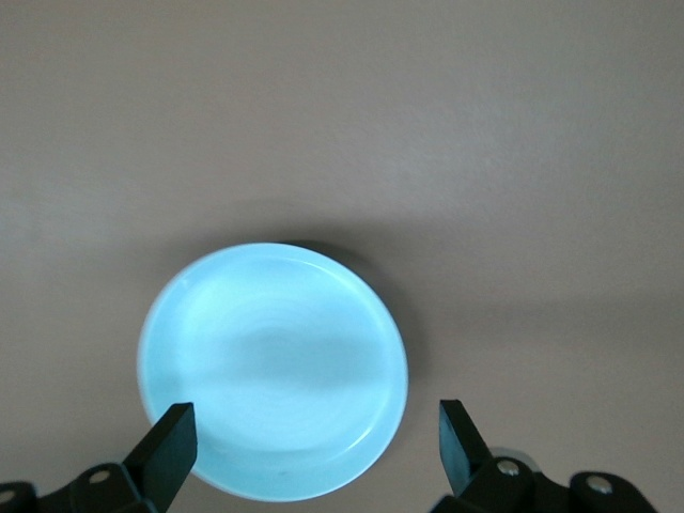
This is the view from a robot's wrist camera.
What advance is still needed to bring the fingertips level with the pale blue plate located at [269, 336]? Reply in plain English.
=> Along the tool axis, the pale blue plate located at [269, 336] sits beyond the tool tip by 13.7 cm.
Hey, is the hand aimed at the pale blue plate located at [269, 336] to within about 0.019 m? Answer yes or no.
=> no
